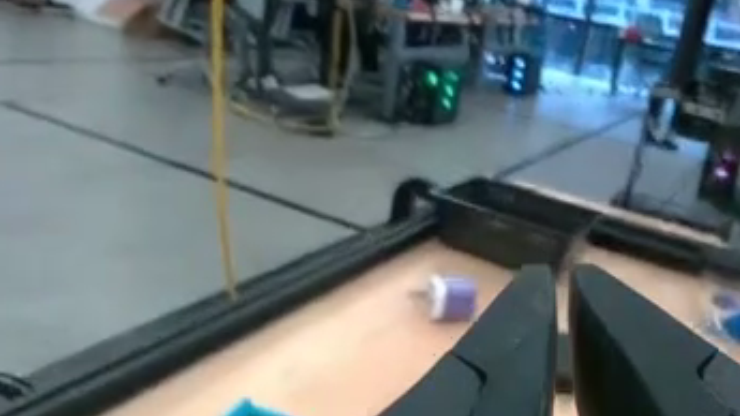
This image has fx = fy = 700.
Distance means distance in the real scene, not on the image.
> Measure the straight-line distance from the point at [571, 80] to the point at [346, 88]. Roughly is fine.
Measured in 3D, the distance from the point at [571, 80] to the point at [346, 88] is 157 cm.
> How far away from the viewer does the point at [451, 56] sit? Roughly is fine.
Measured from the camera, the point at [451, 56] is 460 cm away.
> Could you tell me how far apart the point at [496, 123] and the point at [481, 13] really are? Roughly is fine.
The vector from the point at [496, 123] to the point at [481, 13] has a length of 78 cm.
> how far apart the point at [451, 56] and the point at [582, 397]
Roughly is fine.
The actual distance between the point at [451, 56] and the point at [582, 397] is close to 465 cm.
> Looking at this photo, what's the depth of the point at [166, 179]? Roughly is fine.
The camera is separated from the point at [166, 179] by 309 cm.
